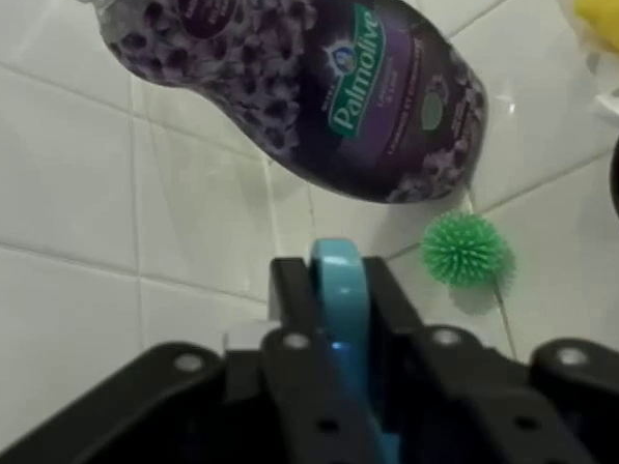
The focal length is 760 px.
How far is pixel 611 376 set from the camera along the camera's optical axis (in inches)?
4.83

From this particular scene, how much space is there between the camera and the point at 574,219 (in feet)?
1.235

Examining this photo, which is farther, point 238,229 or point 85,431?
point 238,229

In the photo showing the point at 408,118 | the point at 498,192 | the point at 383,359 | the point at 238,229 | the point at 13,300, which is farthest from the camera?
the point at 238,229

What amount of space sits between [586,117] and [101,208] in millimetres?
254

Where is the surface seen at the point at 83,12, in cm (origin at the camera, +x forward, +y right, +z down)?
(47.2, -14.5, -14.2)

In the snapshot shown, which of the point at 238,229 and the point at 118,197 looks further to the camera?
the point at 238,229

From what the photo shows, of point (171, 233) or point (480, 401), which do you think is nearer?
point (480, 401)

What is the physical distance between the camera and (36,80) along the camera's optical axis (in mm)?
421

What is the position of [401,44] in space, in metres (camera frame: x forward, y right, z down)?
(0.377, 0.043, -0.091)

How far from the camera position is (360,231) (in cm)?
47.4

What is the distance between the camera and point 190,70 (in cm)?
30.6

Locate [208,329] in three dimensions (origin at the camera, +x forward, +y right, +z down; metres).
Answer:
(0.442, -0.059, 0.057)

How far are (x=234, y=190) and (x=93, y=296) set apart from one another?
0.149m

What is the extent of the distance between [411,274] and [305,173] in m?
0.101

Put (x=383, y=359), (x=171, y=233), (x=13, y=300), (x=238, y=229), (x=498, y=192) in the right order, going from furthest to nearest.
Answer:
1. (x=238, y=229)
2. (x=171, y=233)
3. (x=498, y=192)
4. (x=13, y=300)
5. (x=383, y=359)

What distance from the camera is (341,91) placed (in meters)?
0.352

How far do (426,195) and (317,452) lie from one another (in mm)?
330

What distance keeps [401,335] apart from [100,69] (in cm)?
37.8

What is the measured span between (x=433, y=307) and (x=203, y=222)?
15.0 centimetres

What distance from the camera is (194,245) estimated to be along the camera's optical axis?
1.515 ft

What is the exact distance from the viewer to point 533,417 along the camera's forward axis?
0.105m

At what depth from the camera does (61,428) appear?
0.330 ft
